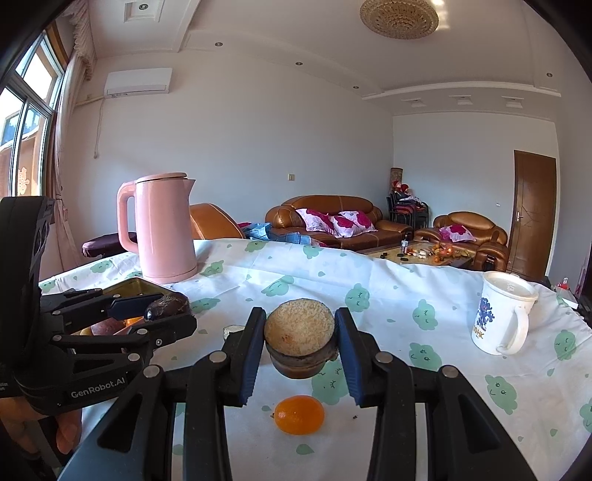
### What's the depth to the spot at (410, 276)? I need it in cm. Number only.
37.0

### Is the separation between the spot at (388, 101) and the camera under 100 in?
No.

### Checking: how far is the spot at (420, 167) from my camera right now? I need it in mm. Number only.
3755

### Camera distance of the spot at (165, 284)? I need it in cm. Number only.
41.6

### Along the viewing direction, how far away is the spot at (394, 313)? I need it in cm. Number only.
33.7

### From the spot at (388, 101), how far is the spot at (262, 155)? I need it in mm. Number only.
2759

